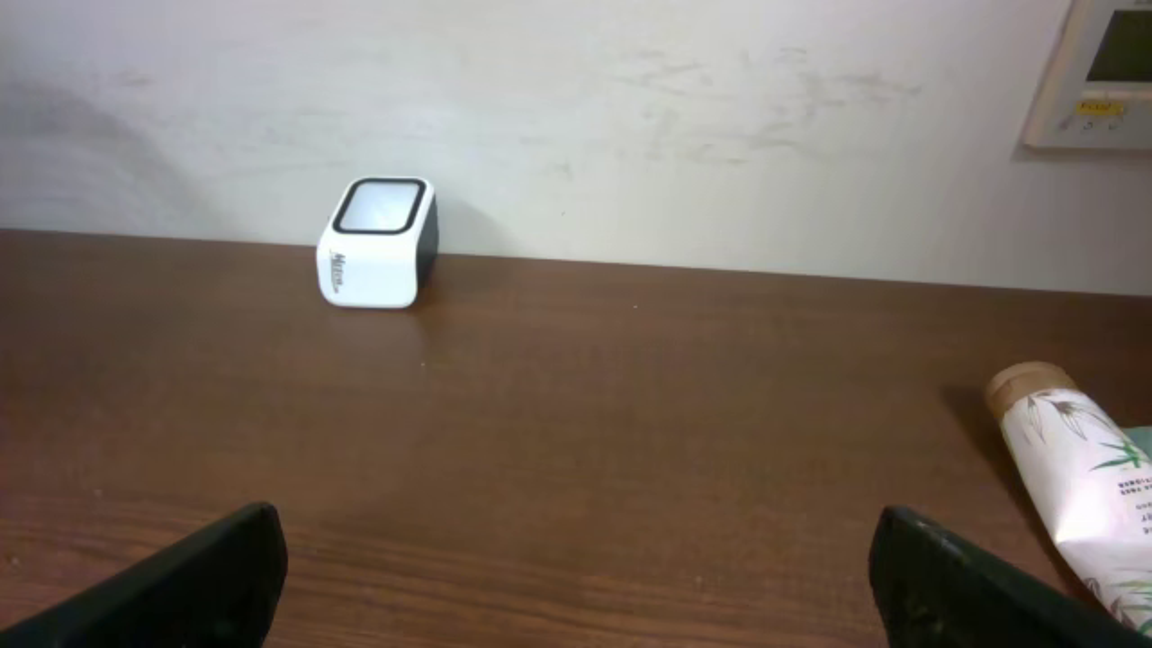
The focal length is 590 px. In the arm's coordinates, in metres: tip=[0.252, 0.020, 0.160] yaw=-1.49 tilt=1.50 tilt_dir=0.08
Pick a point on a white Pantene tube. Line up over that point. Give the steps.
White Pantene tube: at (1086, 470)
Where the gripper would land: below the picture
Error right in the picture: about 0.273 m
Error up in the picture: about 0.168 m
Picture right, in the arm's axes = (cos(yaw), sin(yaw)) = (cos(-1.49), sin(-1.49)) = (0.081, -0.997)
Picture up, in the arm's axes = (-sin(yaw), cos(yaw)) = (0.997, 0.081)
Move = error right * picture right + error up * picture up = 0.273 * (0.081, -0.997) + 0.168 * (0.997, 0.081) = (0.190, -0.259) m
Goal = tip + move = (0.252, 0.020) + (0.190, -0.259) = (0.442, -0.239) m
Distance to move = sqrt(0.190^2 + (-0.259)^2) = 0.321 m
Lined up before the move (within 0.02 m)? 0.321 >= 0.02, so no
